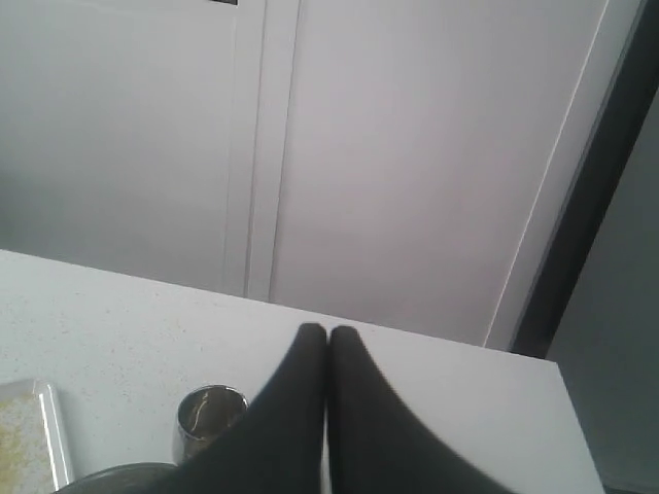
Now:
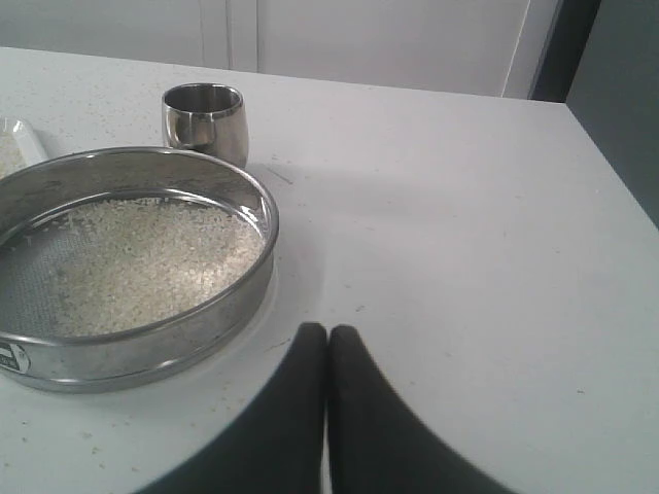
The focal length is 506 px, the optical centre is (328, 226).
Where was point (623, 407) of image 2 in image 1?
out of view
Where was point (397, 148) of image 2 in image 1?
hidden
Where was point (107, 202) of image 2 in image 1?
out of view
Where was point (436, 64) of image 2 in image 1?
[438, 271]
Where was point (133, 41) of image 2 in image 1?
[163, 224]
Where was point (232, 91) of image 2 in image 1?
[239, 396]
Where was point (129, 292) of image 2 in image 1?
out of view
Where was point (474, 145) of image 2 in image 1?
[463, 424]
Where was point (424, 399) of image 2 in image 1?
out of view
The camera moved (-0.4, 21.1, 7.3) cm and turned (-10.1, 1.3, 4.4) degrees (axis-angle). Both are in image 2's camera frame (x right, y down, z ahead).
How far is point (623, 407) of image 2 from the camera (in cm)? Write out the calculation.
Same point in image 1: out of view, so can't triangulate
Estimated depth ≈ 30.5 cm
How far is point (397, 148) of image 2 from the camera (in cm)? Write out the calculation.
Same point in image 1: hidden, so can't triangulate
Estimated depth ≈ 57.1 cm
